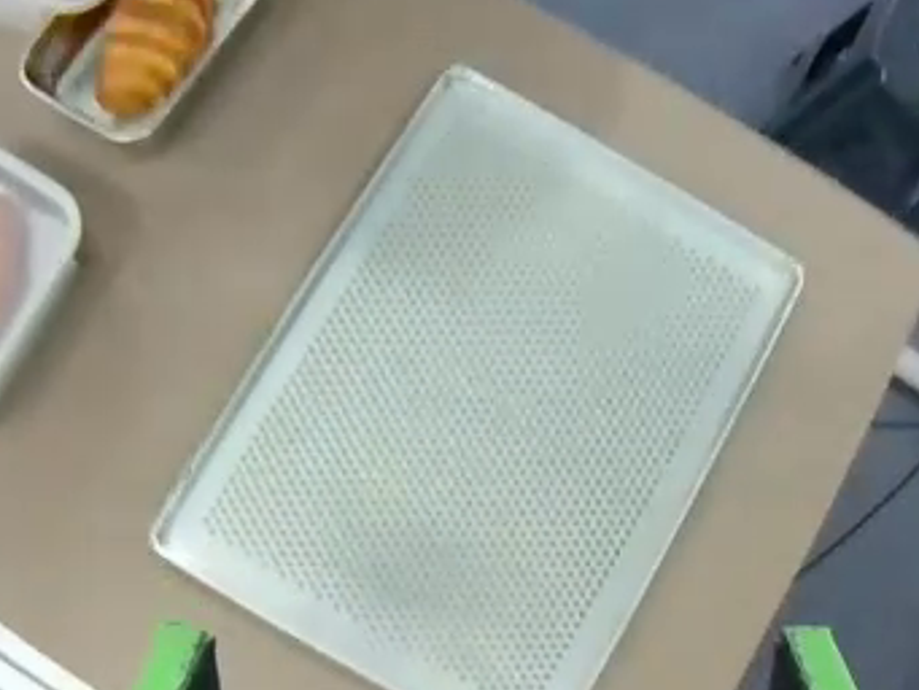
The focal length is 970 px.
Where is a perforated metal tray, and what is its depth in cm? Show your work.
Pixel: (443, 486)
Opposite edges: (340, 662), (633, 165)
Apparent span = √((633 − 340)² + (662 − 165)²) = 577 px
Real span ≈ 40.9 cm
Depth = focal length × real span ÷ apparent span = 970 × 40.9 ÷ 577 = 68.8 cm
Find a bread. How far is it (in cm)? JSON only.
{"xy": [160, 28], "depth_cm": 64.4}
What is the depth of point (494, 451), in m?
0.662
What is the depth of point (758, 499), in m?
0.676
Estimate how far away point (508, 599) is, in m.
0.647
